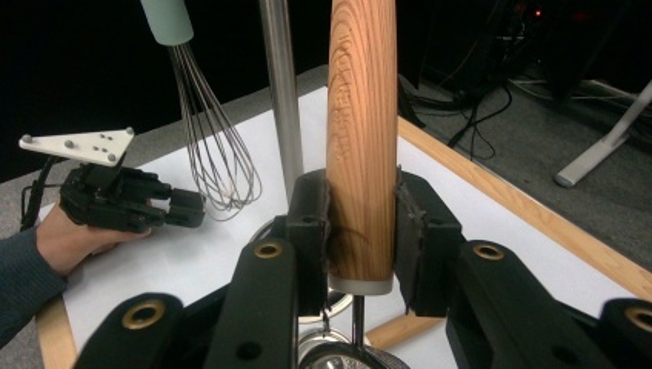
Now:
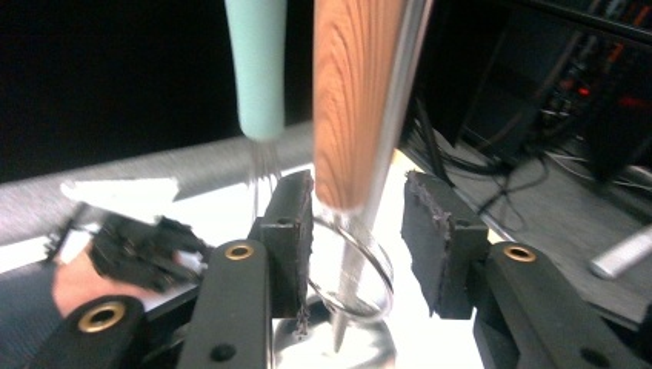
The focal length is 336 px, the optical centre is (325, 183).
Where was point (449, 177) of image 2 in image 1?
[419, 117]
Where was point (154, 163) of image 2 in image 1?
hidden
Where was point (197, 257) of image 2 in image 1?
[168, 201]
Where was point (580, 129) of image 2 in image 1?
[539, 52]
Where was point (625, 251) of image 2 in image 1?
[586, 160]
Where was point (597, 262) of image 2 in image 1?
[562, 174]
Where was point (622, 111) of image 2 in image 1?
[573, 26]
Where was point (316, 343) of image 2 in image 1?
hidden
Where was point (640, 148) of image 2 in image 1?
[589, 62]
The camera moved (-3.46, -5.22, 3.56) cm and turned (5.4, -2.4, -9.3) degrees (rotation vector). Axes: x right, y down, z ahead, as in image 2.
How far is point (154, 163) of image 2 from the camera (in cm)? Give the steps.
Same point in image 1: hidden, so can't triangulate
Estimated depth ≈ 137.8 cm
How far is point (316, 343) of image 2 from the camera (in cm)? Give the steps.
Same point in image 1: hidden, so can't triangulate
Estimated depth ≈ 35.5 cm
